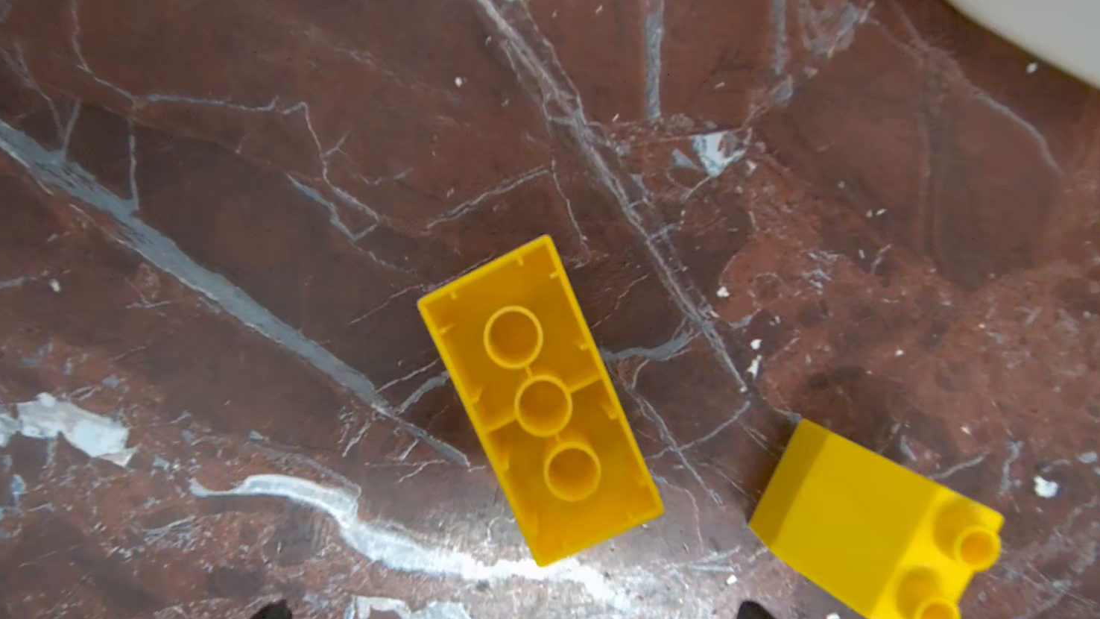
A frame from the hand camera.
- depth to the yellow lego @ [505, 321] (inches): 4
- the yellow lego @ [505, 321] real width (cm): 3
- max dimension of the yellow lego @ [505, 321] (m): 0.06
